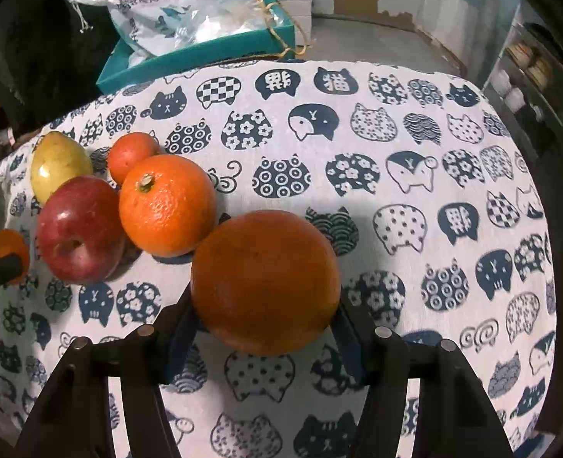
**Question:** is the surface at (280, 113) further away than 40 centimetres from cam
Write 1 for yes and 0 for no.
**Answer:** 0

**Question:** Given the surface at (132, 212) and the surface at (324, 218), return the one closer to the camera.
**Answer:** surface at (132, 212)

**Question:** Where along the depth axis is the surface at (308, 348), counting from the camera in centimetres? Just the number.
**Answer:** 12.7

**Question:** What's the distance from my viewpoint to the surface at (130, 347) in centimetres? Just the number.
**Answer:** 5.9

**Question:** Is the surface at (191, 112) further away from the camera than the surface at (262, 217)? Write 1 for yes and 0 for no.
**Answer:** 1

